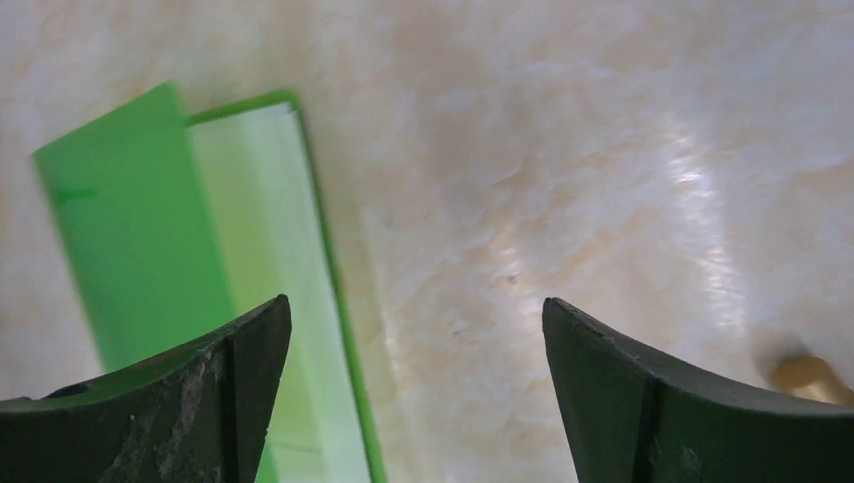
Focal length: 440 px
the files at (x=272, y=252) lateral position vs fingertips: 11 cm to the left
the files at (x=272, y=252) distance to camera: 31 cm
